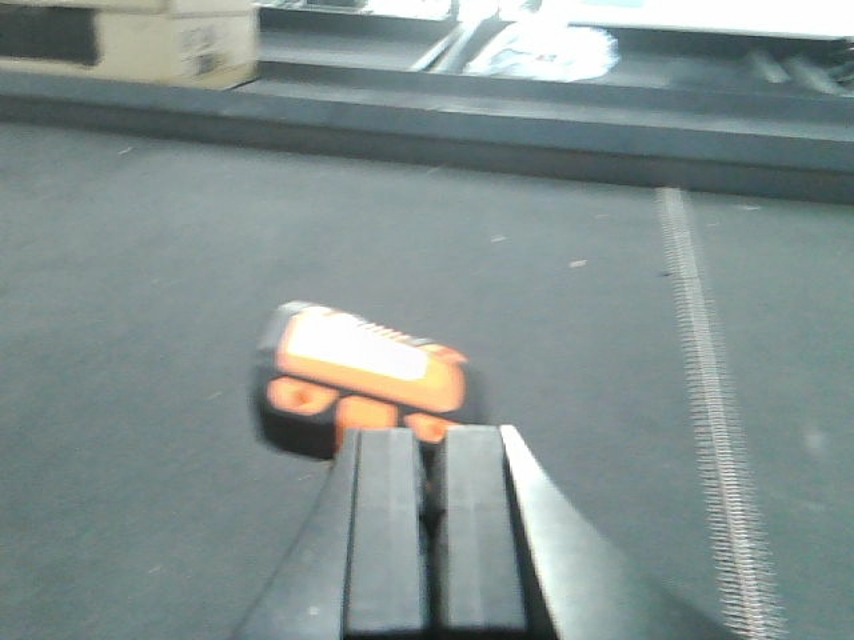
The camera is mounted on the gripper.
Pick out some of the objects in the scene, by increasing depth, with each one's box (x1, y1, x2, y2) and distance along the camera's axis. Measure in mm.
- orange and black device: [254, 301, 486, 459]; 279 mm
- cardboard box: [0, 0, 259, 88]; 987 mm

